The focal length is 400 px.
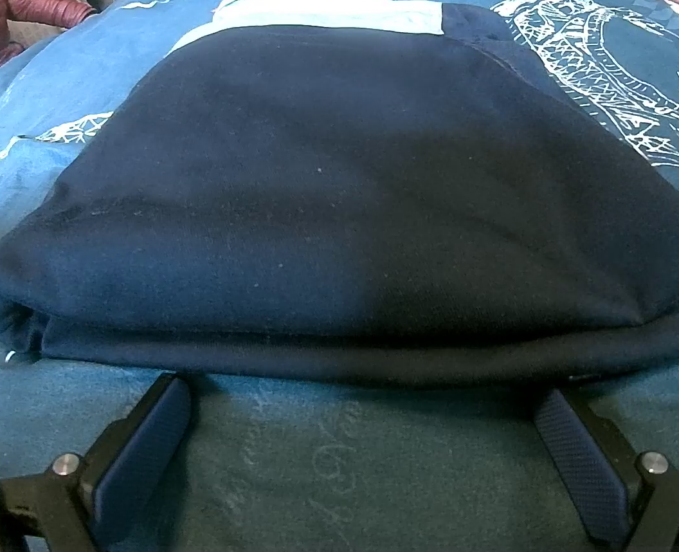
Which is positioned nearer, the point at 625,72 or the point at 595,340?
the point at 595,340

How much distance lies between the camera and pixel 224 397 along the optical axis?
9.8 cm

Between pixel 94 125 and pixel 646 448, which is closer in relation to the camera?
pixel 646 448

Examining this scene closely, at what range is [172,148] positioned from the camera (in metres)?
0.13

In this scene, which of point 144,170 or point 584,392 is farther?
point 144,170

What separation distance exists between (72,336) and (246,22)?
0.748ft

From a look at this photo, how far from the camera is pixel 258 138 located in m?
0.13

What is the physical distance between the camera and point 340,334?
9.2 cm

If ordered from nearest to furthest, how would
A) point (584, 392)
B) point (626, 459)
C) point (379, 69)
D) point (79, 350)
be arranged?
point (626, 459), point (584, 392), point (79, 350), point (379, 69)

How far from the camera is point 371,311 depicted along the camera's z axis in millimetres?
90

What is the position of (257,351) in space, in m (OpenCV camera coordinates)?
(-0.020, 0.019, 0.095)

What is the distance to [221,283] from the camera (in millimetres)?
93

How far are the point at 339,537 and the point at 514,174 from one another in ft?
0.36

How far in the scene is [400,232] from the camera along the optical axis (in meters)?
0.10

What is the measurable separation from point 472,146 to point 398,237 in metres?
0.05

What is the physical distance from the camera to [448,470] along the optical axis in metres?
0.08

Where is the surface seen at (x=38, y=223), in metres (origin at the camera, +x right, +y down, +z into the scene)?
(-0.112, -0.019, 0.115)

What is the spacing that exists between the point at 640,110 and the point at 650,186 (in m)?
0.11

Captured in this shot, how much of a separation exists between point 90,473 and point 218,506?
0.03 m

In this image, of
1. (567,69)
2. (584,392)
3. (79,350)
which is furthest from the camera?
(567,69)

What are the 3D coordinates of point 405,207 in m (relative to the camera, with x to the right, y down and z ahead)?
(0.018, -0.018, 0.105)

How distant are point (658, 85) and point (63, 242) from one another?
30.7 cm

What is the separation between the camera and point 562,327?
3.43 inches
